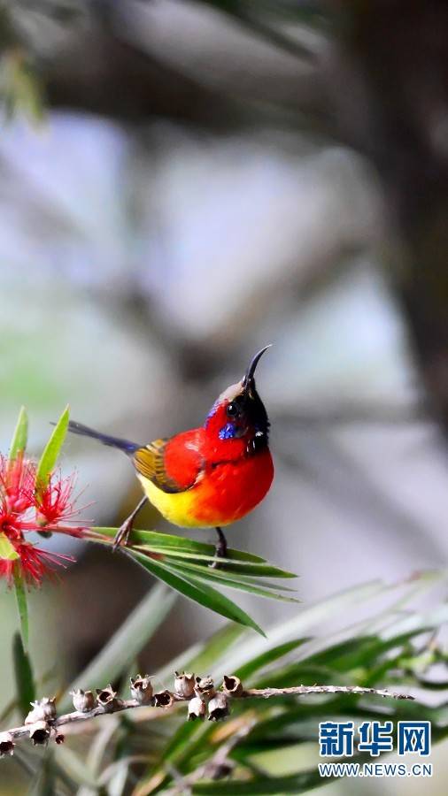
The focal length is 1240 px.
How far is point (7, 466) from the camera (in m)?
0.493
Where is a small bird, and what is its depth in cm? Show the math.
Position in the image: (205, 464)
Opposite edges: (115, 537), (267, 422)
Span in pixels = sqrt((267 - 115)^2 + (537 - 422)^2) = 191 px
True span ≈ 7.6 cm
Depth = focal length * true span / span in pixels = 1240 * 7.6 / 191 = 49.3 cm
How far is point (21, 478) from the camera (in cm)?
48.7
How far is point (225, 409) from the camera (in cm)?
49.9
